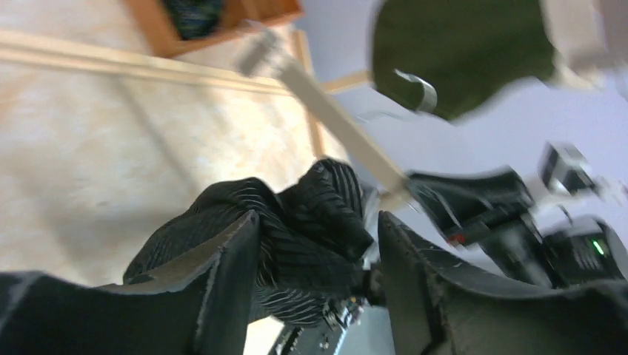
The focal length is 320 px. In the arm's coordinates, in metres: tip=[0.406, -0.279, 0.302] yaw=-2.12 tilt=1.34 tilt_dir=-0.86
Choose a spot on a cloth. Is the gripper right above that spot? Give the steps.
Cloth: pixel (472, 44)
Spot straight below the gripper: (89, 250)
Error right in the picture ≈ 0.229 m
Error up in the picture ≈ 0.234 m
Picture right, in the arm's axes = (cos(yaw), sin(yaw)) = (cos(-2.12), sin(-2.12)) = (-0.522, -0.853)
Picture up, in the arm's axes = (-sin(yaw), cos(yaw)) = (0.853, -0.522)
Move = error right * picture right + error up * picture up = 0.229 * (-0.522, -0.853) + 0.234 * (0.853, -0.522) = (0.080, -0.317) m
Goal = tip + move = (0.406, -0.279) + (0.080, -0.317) = (0.486, -0.596) m
Length of the move = sqrt(0.080^2 + (-0.317)^2) = 0.327 m
Lined up (within 0.02 m)? 0.327 >= 0.02, so no
